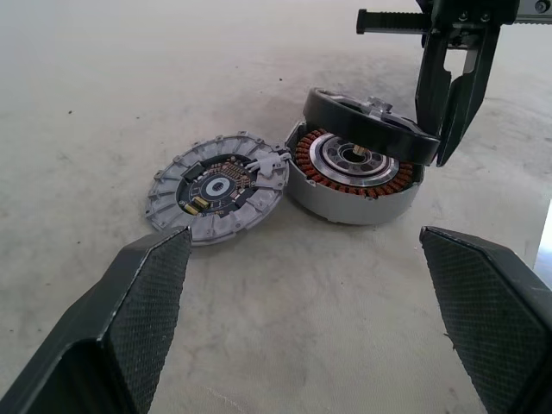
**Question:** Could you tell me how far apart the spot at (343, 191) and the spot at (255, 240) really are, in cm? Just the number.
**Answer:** 6.1

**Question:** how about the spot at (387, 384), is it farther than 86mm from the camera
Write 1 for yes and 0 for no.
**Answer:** 1

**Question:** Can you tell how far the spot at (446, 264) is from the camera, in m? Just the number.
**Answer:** 0.090

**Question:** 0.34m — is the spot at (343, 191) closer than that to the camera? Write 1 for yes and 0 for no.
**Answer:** 1

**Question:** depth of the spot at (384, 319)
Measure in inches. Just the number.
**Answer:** 6.9

